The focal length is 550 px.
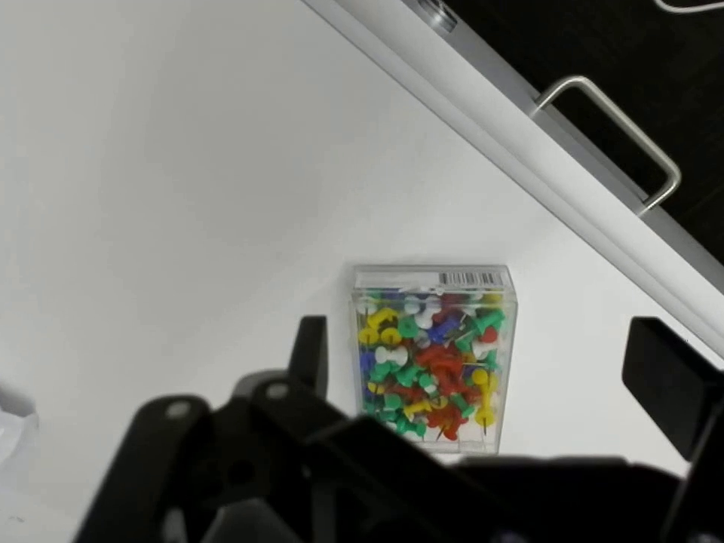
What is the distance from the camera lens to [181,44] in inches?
7.70

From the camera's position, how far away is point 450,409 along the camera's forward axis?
269 mm

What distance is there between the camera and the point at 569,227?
0.228 m

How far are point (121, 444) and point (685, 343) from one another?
0.128m

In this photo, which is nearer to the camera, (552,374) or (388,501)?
(388,501)

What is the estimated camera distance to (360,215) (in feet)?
0.748

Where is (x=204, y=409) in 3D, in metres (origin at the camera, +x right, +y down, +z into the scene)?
(-0.030, 0.027, 0.107)

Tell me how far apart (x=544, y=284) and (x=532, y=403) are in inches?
2.90

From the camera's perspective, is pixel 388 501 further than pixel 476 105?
No

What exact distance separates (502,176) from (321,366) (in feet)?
0.391

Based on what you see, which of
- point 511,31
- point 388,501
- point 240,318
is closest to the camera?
point 388,501

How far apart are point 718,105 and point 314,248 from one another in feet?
3.494

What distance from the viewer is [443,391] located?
0.262m

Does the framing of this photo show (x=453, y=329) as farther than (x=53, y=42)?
Yes

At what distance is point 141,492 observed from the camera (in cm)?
8.7

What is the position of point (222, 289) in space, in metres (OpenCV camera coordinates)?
(-0.063, 0.008, 0.253)

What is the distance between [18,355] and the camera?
28.5 centimetres

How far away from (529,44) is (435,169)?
87.6cm

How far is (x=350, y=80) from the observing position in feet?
0.651

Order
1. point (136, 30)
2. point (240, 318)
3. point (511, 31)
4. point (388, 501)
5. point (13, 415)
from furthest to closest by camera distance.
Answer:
1. point (511, 31)
2. point (13, 415)
3. point (240, 318)
4. point (136, 30)
5. point (388, 501)

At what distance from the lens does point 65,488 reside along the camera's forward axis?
34.4 centimetres

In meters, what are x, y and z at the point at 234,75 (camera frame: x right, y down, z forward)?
(-0.046, -0.071, 0.200)

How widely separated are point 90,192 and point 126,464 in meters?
0.168
